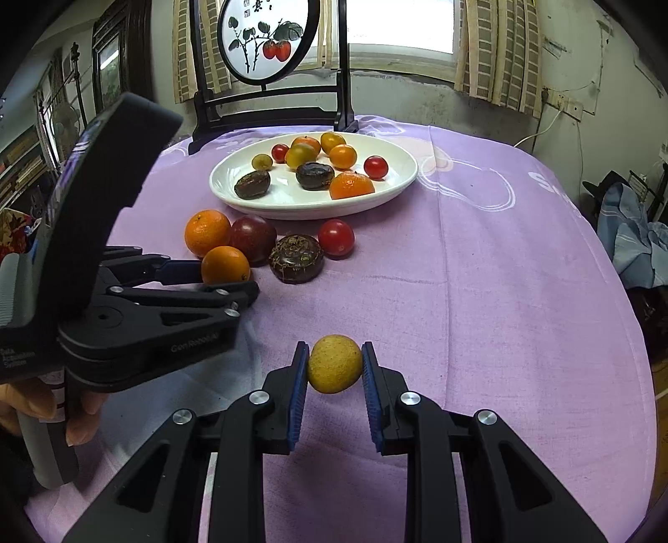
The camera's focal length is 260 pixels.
Question: Estimate the camera's range to point [295, 465].
Answer: Approximately 0.110 meters.

Question: is point [322, 308] closer than 0.099 meters to the camera
Write 1 for yes and 0 for no.
Answer: 0

Question: Need the closer of point [193, 119] and point [334, 268] to the camera.
Answer: Point [334, 268].

Question: Camera-to-point [454, 432] range?
Answer: Approximately 0.064 meters.

Question: nearer the camera? point [385, 290] or point [441, 240]
Answer: Point [385, 290].

Question: Taking depth into account, what's the distance between point [193, 119] and point [454, 432]?
Answer: Approximately 1.653 meters.

Question: Length of the straight line joining point [322, 308] and point [334, 268]?
Answer: Approximately 0.040 meters.

